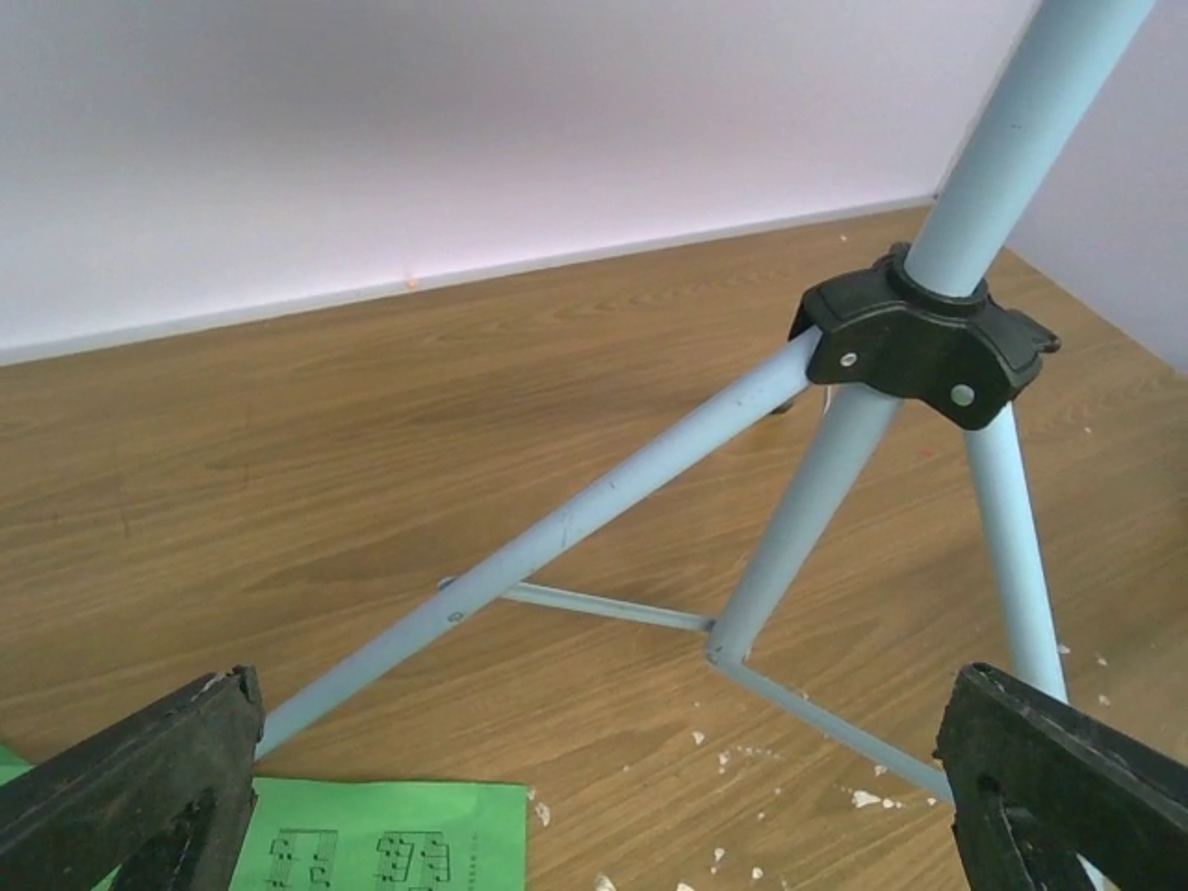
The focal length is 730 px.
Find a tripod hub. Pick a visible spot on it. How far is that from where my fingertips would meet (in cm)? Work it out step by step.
Where the fingertips would meet: at (597, 714), depth ≈ 9.5 cm
Tripod hub: at (923, 342), depth ≈ 18.8 cm
Forward = object depth − fingertip depth = 18.8 − 9.5 = 9.3 cm
Right of the fingertips ≈ 8.6 cm
Down from the fingertips ≈ -6.3 cm
Total distance = √(forward² + right² + down²) = √(9.3² + 8.6² + (-6.3)²) = 14.1 cm
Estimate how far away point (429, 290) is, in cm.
56.1
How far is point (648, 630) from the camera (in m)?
0.393
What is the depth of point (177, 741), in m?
0.077
